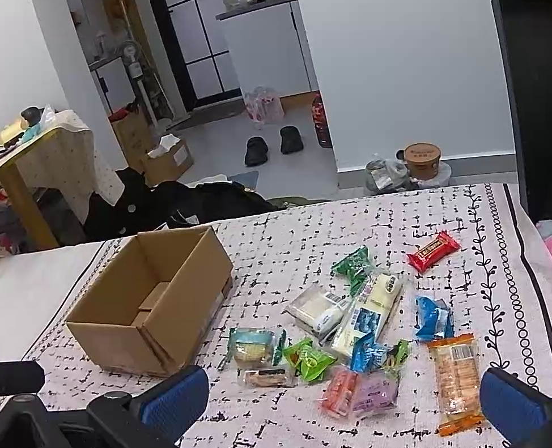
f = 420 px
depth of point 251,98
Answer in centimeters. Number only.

269.4

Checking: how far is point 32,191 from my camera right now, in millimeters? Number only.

1554

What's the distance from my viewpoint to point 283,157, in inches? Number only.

84.7

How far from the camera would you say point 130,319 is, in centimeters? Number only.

62.4

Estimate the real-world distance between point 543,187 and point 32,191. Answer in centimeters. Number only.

174.8

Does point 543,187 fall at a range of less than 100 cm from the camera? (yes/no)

yes

